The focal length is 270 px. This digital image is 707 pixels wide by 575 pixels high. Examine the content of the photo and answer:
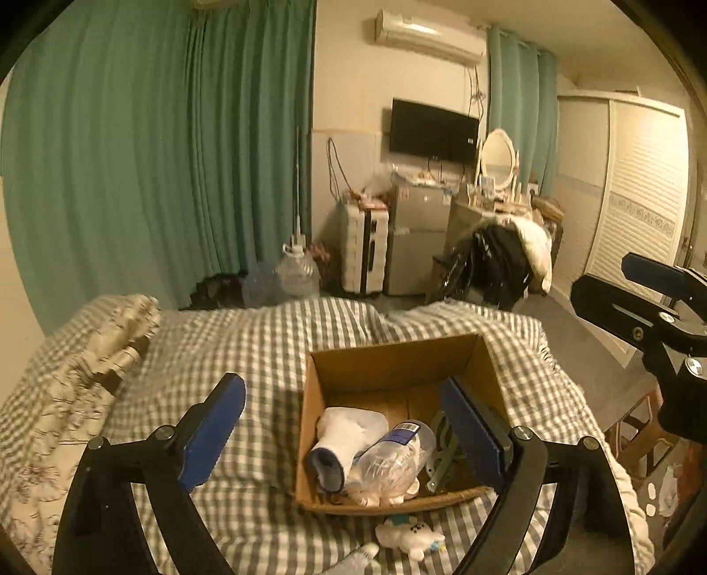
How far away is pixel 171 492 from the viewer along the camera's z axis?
0.048 meters

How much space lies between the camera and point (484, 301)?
118.4 centimetres

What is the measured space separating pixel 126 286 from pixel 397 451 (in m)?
1.269

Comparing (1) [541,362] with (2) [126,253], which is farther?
(2) [126,253]

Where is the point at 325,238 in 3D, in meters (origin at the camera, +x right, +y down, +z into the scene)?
(-0.133, -0.492, 2.054)

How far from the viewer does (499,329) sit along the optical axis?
1.228 feet

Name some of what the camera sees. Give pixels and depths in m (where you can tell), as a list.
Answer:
- small white plush toy [411,538]
- cream scrunchie [366,498]: 0.237 m
- dark blue cuff [338,471]: 0.217 m
- patterned pillow [88,350]
- open cardboard box [393,358]: 0.325 m

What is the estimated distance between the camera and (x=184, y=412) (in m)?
0.300

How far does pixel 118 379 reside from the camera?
32.0 centimetres

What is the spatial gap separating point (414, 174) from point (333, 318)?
1.659 metres

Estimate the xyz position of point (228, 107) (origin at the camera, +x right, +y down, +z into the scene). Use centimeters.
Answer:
(-82.6, -140.3, 146.4)

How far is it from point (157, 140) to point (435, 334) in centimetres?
166.9

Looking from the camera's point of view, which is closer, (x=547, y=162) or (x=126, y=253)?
(x=126, y=253)

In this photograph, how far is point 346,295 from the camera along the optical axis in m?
1.879

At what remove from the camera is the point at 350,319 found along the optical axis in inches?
19.22

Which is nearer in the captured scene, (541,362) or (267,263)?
(541,362)

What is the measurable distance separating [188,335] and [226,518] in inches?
13.55

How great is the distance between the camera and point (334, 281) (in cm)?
191.8
